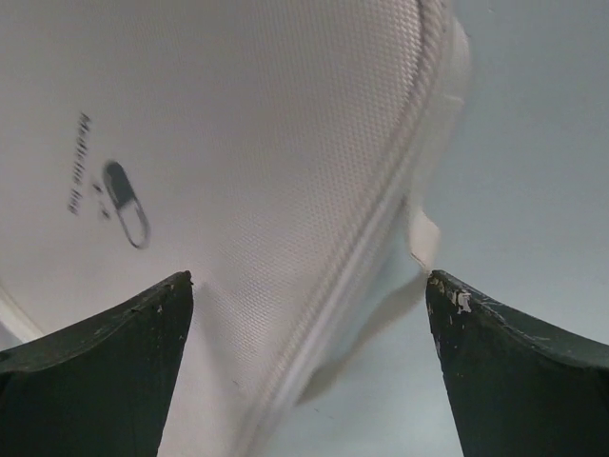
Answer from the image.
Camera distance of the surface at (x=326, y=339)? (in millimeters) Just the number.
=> 141
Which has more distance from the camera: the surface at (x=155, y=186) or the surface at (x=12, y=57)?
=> surface at (x=12, y=57)
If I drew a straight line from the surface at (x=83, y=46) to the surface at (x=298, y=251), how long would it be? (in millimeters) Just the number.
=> 128
